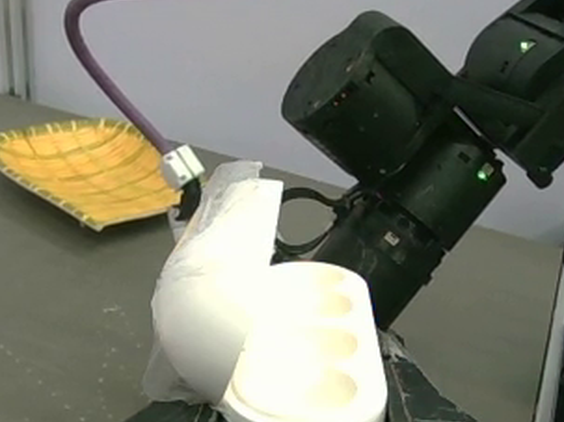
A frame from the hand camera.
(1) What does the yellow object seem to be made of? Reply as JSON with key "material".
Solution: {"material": "woven bamboo or wicker"}
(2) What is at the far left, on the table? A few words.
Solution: A yellow woven basket
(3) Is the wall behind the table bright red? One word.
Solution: No
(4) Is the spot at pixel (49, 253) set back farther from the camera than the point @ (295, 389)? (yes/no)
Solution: Yes
